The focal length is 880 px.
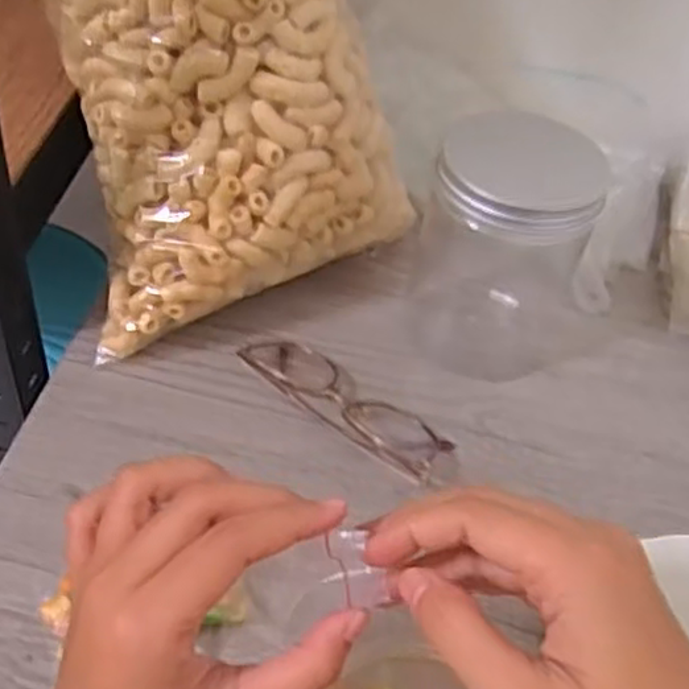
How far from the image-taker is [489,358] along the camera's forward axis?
1.805ft

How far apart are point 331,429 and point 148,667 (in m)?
0.256

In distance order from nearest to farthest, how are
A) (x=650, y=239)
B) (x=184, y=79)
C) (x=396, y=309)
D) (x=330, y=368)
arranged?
(x=184, y=79) < (x=330, y=368) < (x=396, y=309) < (x=650, y=239)

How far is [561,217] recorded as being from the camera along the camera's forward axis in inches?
18.39

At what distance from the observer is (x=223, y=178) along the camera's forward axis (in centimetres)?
48.2

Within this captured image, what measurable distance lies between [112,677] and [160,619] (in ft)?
0.079

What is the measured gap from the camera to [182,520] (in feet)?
0.867

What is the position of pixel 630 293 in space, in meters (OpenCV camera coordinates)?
(0.192, -0.034, 0.616)

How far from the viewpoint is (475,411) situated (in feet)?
1.720

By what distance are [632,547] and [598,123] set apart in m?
0.518

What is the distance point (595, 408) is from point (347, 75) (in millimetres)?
244

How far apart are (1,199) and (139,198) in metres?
0.075

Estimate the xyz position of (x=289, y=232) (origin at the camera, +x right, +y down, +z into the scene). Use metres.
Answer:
(-0.032, -0.064, 0.507)

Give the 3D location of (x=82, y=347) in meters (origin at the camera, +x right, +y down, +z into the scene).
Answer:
(-0.162, 0.002, 0.528)

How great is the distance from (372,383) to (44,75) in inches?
11.39

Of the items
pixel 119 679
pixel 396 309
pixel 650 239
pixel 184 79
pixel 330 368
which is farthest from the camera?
pixel 650 239

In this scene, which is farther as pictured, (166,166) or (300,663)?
(166,166)

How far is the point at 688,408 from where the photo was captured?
1.813 ft

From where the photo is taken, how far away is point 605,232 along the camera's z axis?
24.70 inches

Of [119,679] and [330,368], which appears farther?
[330,368]

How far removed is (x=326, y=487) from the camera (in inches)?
18.49

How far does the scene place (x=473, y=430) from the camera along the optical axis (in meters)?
0.512

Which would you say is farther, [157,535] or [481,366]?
[481,366]
